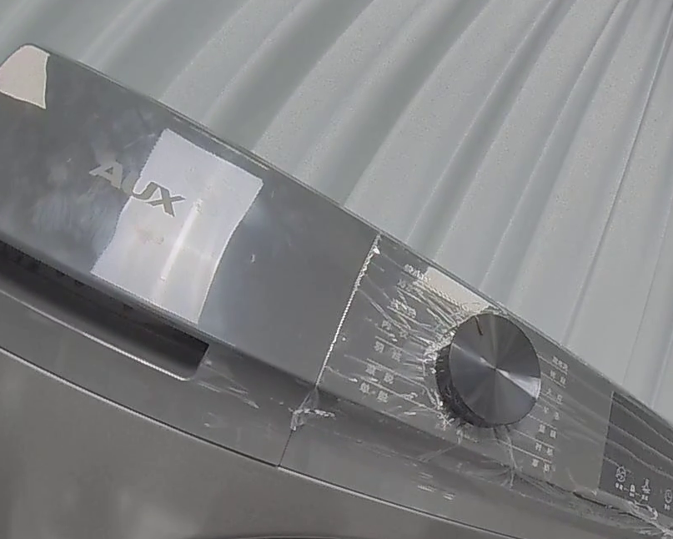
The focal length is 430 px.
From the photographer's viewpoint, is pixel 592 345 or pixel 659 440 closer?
pixel 659 440

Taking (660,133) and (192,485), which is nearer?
(192,485)

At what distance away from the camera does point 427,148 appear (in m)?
0.90

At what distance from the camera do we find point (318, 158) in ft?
2.66

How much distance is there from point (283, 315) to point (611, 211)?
109.6 centimetres

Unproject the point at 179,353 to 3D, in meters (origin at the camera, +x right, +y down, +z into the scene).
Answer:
(-0.066, 0.032, 0.188)

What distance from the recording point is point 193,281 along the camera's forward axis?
0.19 metres

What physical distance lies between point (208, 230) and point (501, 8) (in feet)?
3.85

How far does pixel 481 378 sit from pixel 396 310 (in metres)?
0.05

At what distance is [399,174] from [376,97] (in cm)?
16.0

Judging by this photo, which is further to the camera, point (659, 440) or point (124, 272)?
point (659, 440)

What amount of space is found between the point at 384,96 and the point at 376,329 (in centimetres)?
79.4

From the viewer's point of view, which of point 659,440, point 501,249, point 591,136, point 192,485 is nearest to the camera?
point 192,485

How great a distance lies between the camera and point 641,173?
1072mm

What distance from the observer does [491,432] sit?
0.20 meters

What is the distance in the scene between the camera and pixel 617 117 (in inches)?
42.90

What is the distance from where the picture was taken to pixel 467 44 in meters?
1.00

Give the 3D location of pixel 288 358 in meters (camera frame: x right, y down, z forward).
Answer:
(-0.021, 0.036, 0.187)

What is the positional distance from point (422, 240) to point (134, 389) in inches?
28.32

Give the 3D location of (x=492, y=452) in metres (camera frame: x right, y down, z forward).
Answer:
(0.076, 0.093, 0.200)

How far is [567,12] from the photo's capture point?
1121 mm

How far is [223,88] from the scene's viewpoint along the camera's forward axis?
2.600 ft

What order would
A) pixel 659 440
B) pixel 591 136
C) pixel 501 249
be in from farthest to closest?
1. pixel 591 136
2. pixel 501 249
3. pixel 659 440
